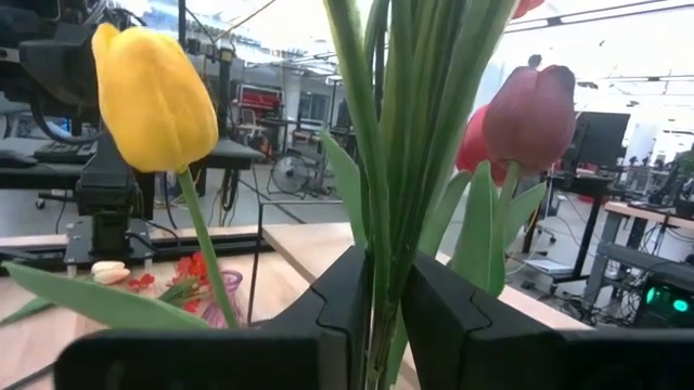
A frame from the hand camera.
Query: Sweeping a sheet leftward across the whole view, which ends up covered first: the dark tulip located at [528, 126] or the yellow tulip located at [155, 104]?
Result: the dark tulip
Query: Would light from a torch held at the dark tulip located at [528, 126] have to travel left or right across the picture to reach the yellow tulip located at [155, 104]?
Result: left
